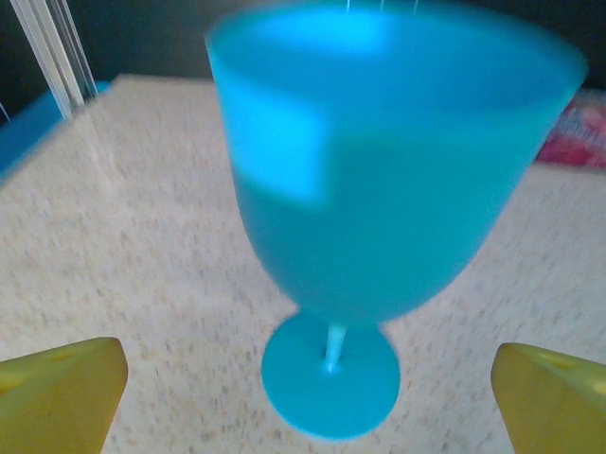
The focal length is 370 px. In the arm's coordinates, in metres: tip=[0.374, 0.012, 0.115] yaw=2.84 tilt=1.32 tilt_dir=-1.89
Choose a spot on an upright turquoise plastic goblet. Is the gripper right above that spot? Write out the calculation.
Upright turquoise plastic goblet: pixel (379, 189)
Where the gripper would land: below the picture
Gap right in the picture: about 0.009 m
Gap up in the picture: about 0.007 m
Picture right, in the arm's axes = (cos(yaw), sin(yaw)) = (cos(2.84), sin(2.84)) = (-0.955, 0.297)
Picture up, in the arm's axes = (-sin(yaw), cos(yaw)) = (-0.297, -0.955)
Move = gap right * picture right + gap up * picture up = 0.009 * (-0.955, 0.297) + 0.007 * (-0.297, -0.955) = (-0.011, -0.004) m
Target = tip + move = (0.374, 0.012) + (-0.011, -0.004) = (0.363, 0.008) m
Distance to move = sqrt((-0.011)^2 + (-0.004)^2) = 0.012 m
Lined up (within 0.02 m)? 0.012 < 0.02, so yes
